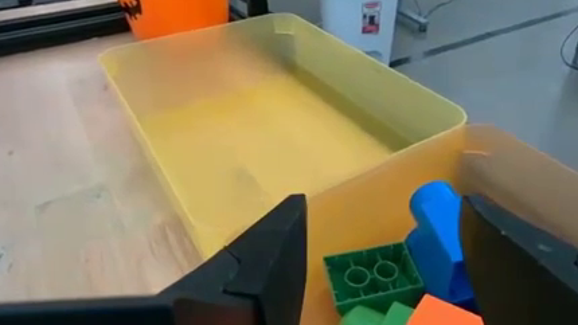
point (166, 157) depth from viewpoint (millimeters) = 369
point (34, 278) depth from viewpoint (millimeters) = 283
point (425, 191) depth from viewpoint (millimeters) = 227
point (49, 281) depth from viewpoint (millimeters) = 280
point (398, 113) depth from viewpoint (millimeters) = 333
point (499, 38) depth from viewpoint (millimeters) = 2601
